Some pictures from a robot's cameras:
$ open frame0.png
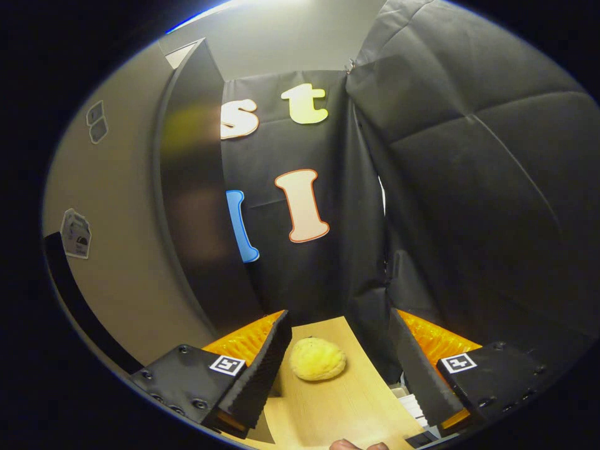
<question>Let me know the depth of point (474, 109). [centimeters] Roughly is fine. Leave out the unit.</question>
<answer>17</answer>
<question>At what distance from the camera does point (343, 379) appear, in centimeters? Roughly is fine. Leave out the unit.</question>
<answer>42</answer>
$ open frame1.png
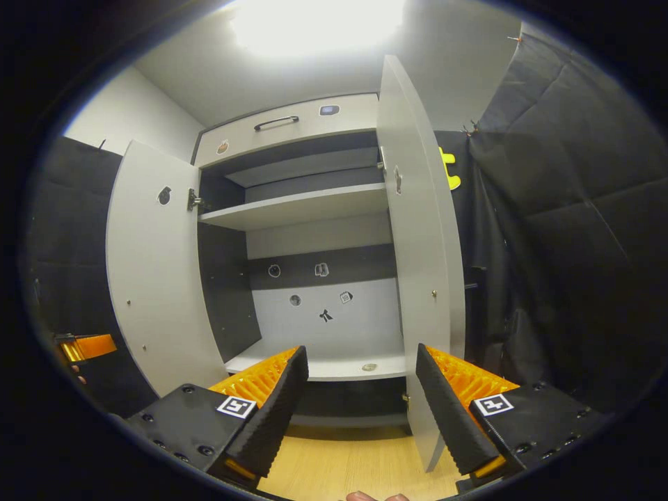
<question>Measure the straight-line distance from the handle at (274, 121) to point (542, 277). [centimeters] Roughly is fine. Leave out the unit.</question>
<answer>97</answer>
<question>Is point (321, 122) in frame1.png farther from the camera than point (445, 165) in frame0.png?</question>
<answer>yep</answer>
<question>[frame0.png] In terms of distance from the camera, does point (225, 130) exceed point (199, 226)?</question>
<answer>yep</answer>
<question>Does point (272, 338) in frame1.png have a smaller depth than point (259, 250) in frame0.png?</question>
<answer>yep</answer>
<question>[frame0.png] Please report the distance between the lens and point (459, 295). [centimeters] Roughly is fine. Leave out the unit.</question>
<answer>35</answer>
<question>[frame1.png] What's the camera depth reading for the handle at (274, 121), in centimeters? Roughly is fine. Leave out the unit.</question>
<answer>40</answer>
